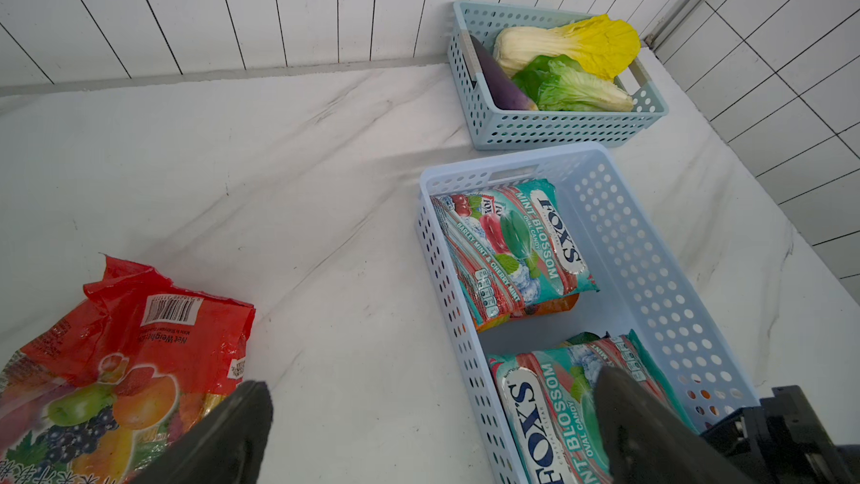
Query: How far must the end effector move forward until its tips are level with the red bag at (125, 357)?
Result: about 10.8 centimeters
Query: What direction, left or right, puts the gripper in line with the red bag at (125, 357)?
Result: left
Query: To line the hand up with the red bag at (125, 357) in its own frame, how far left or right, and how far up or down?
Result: left: 21.7 centimeters and down: 11.6 centimeters
